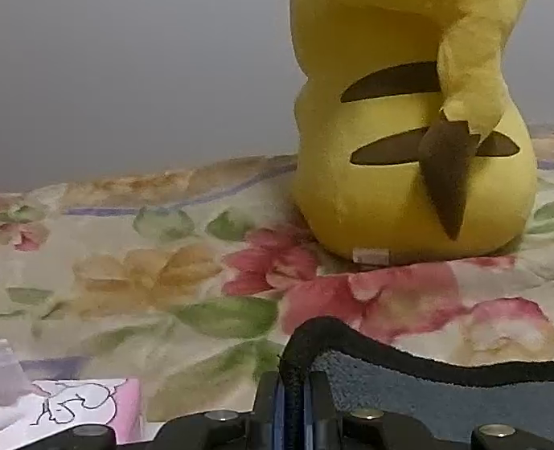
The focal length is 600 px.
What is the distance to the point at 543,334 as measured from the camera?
0.395 metres

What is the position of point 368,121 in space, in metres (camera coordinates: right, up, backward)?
(0.076, 0.086, -0.491)

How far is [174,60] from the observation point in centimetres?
141.0

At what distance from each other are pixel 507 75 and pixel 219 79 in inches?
29.61

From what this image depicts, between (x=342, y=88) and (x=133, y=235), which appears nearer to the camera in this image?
(x=342, y=88)

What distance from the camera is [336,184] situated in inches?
19.81

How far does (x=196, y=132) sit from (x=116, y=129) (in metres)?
0.204

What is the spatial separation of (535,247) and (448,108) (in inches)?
6.49

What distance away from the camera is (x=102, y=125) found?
1.458m

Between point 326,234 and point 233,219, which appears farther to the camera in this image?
point 233,219

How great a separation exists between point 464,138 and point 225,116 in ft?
3.535

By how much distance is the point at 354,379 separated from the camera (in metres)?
0.168

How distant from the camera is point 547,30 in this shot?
1.428 m

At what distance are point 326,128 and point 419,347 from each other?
21.9 centimetres

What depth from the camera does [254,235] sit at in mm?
596

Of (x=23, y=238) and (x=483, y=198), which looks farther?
(x=23, y=238)

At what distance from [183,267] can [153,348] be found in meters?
0.137

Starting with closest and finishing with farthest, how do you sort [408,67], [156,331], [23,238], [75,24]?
[156,331], [408,67], [23,238], [75,24]

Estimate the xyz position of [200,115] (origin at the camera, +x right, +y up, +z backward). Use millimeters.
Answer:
(-190, 272, -1462)

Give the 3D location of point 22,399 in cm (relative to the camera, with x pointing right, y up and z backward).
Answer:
(-11.0, -7.4, -23.3)

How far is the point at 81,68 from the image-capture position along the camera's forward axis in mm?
1402

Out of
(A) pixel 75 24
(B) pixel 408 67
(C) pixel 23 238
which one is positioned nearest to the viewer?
(B) pixel 408 67

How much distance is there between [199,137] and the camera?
58.35 inches
